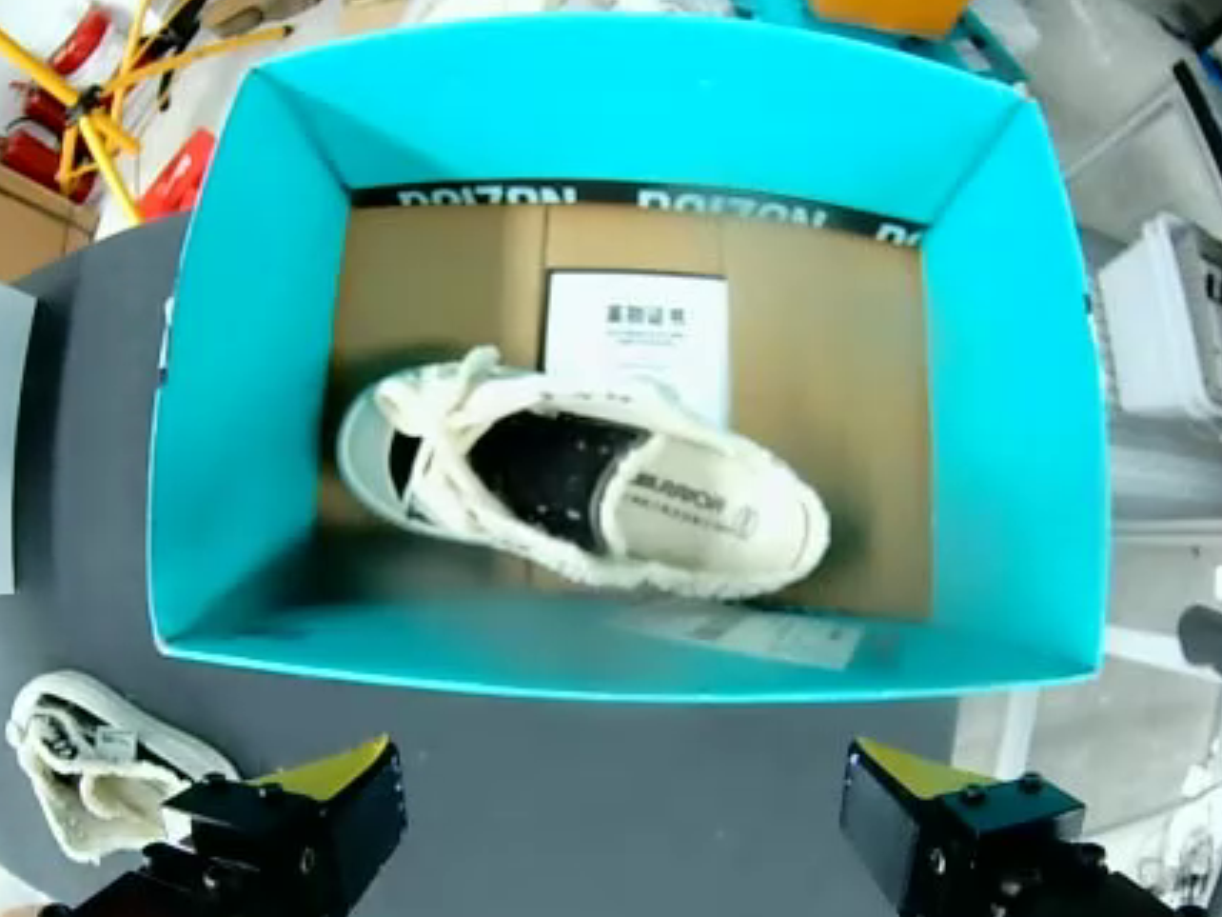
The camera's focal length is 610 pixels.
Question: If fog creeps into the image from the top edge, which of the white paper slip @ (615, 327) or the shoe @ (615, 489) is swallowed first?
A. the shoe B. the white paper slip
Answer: B

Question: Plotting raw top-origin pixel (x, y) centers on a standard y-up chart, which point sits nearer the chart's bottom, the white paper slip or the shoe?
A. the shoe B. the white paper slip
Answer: B

